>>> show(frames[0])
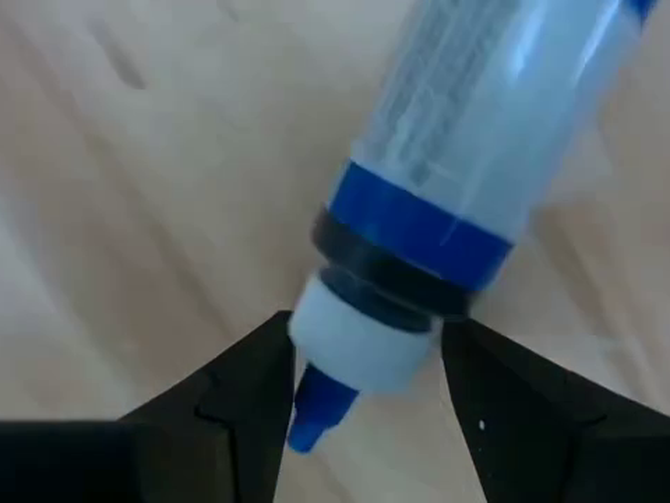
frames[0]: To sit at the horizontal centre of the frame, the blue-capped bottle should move left.
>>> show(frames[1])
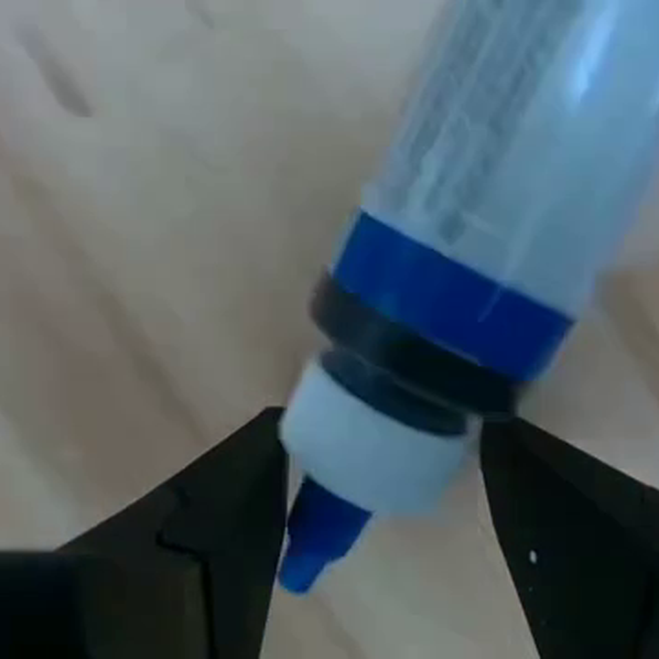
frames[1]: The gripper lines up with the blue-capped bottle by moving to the right.
